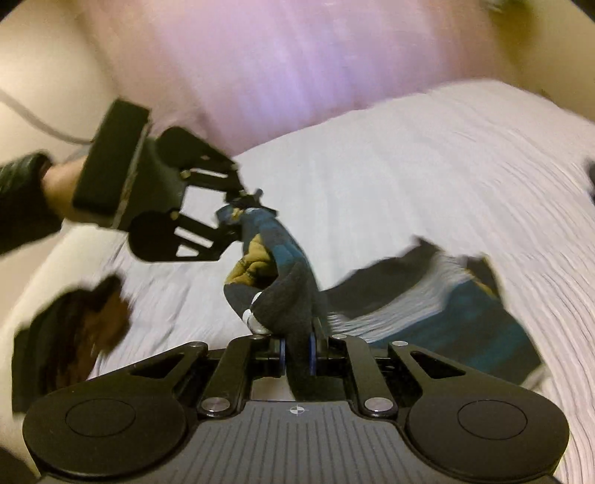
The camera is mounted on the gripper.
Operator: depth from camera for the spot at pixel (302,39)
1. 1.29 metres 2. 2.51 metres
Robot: 1. 1.29 metres
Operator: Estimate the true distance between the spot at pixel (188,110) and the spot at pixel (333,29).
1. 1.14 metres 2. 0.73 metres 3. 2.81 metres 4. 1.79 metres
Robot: 1. 1.14 metres
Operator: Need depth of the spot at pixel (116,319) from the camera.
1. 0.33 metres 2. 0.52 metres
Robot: 2. 0.52 metres
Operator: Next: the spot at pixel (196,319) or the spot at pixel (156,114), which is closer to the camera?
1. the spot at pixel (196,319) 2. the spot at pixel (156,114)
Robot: 1. the spot at pixel (196,319)
